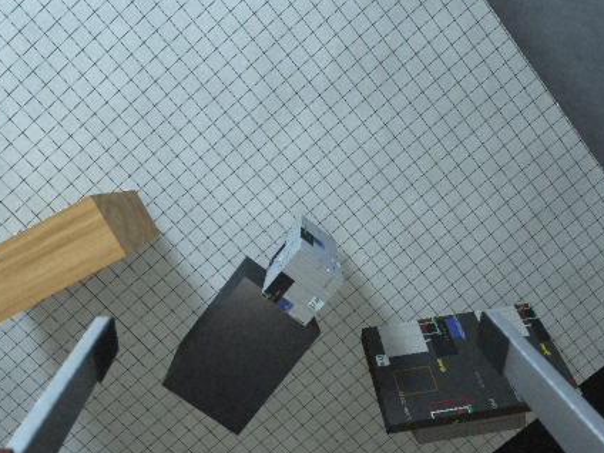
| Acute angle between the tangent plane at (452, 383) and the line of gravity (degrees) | 40 deg |
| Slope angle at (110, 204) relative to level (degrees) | 90 deg |
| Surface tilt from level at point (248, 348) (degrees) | 0 deg |
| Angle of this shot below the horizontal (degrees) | 82 deg |
